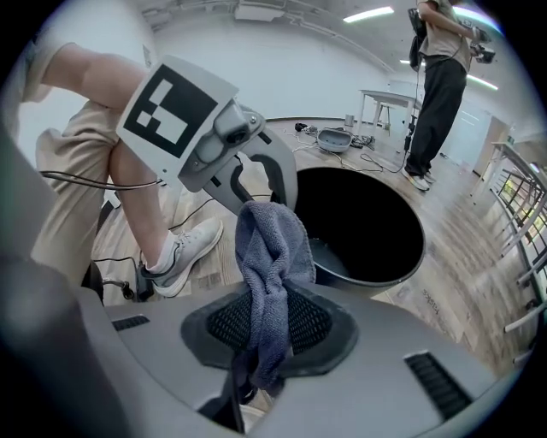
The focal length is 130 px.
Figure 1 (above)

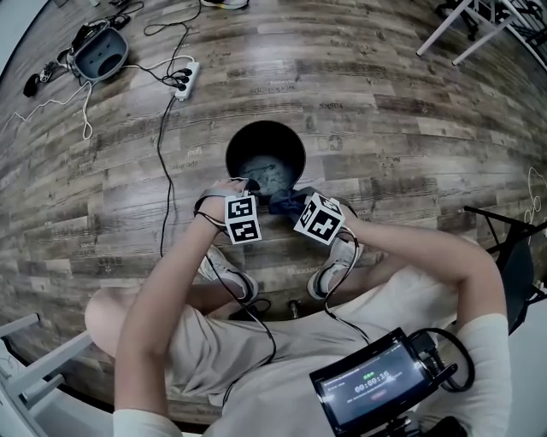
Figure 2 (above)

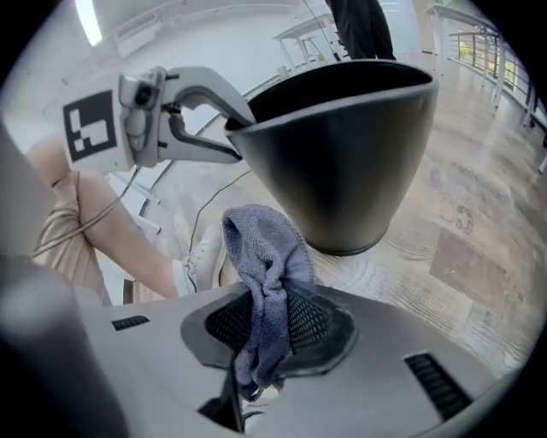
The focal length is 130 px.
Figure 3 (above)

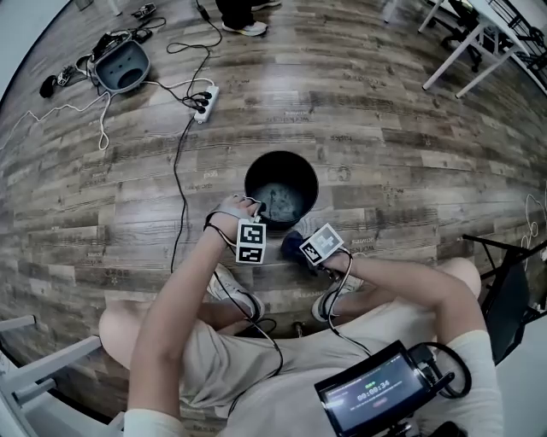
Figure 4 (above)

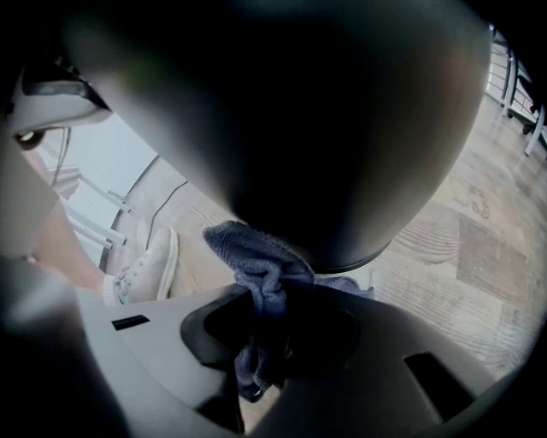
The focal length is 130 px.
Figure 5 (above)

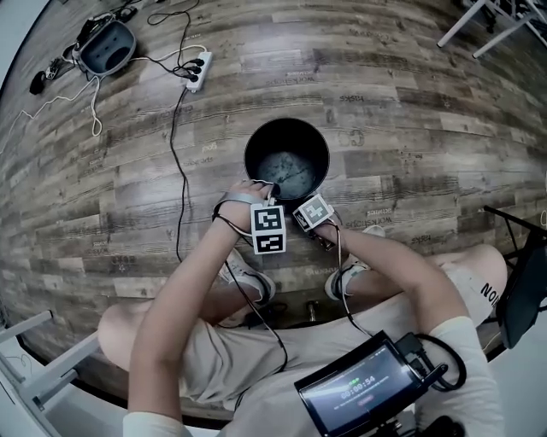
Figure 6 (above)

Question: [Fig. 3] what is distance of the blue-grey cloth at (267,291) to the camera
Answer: The distance between the camera and the blue-grey cloth at (267,291) comes out to 86 mm.

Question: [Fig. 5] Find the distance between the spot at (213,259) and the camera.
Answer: Along the camera's viewing axis, the spot at (213,259) is 219 mm out.

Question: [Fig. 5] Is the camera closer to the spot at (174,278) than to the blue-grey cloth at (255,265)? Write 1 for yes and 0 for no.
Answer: 0

